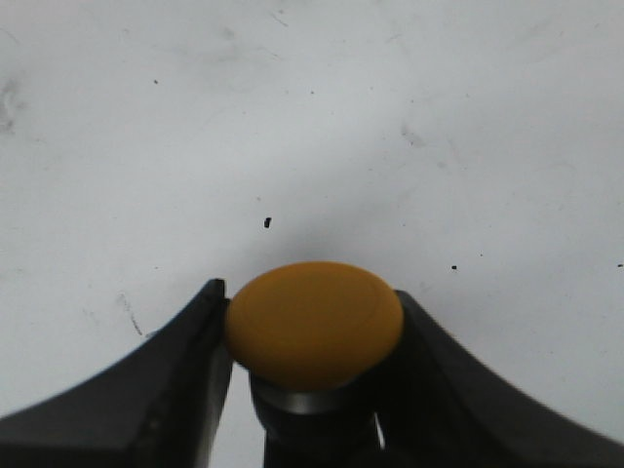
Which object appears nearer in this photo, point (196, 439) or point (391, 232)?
point (196, 439)

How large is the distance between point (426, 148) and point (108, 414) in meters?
0.227

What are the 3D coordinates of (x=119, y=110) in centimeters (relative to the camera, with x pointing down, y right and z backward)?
(-5.6, -10.7, -26.6)

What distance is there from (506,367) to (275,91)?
19.8 cm

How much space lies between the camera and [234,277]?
0.877 feet

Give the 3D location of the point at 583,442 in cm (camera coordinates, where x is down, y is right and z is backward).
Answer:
(3.0, 3.5, -6.2)

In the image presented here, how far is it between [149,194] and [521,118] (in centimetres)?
20.8

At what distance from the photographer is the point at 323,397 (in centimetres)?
9.0

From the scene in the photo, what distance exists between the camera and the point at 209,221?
26.7 cm

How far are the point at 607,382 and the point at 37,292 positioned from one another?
319 millimetres

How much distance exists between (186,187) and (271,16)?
4.12 inches

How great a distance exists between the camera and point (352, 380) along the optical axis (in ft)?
0.295

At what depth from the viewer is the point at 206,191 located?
26.6cm

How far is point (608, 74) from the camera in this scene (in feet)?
0.846

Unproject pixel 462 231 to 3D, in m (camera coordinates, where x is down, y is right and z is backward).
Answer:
(0.011, 0.082, -0.263)

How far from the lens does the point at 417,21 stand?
26.0cm

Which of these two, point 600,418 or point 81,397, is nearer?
point 81,397

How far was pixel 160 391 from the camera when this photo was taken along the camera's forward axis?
69 millimetres

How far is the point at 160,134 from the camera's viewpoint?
266 mm

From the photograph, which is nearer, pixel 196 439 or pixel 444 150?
pixel 196 439

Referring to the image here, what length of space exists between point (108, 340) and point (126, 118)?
12.4 cm
